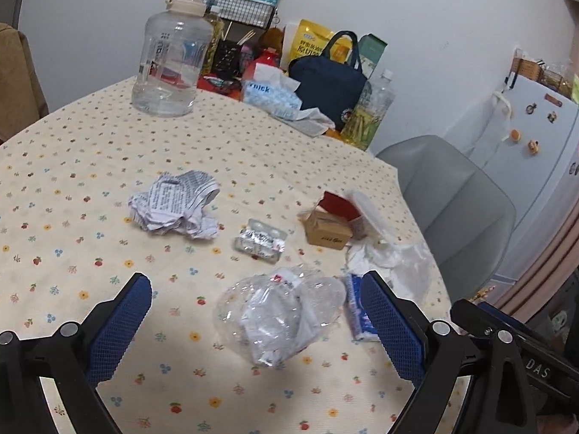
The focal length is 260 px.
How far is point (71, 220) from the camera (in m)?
0.198
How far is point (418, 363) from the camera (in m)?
0.056
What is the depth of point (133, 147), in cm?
31.8
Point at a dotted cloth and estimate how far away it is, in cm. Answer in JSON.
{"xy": [35, 238], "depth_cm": 16.6}
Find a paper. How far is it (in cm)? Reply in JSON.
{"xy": [172, 204], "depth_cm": 21.4}
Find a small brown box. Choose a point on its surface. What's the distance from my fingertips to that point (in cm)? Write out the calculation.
Where the fingertips would meet: at (253, 269), depth ~ 13.1 cm
Small brown box: at (329, 231), depth ~ 27.5 cm
Forward = object depth - fingertip depth = 27.5 - 13.1 = 14.4 cm
Right of the fingertips ~ 8.1 cm
Down from the fingertips ~ -0.3 cm
Distance = sqrt(forward**2 + right**2 + down**2) = sqrt(14.4**2 + 8.1**2 + (-0.3)**2) = 16.5 cm
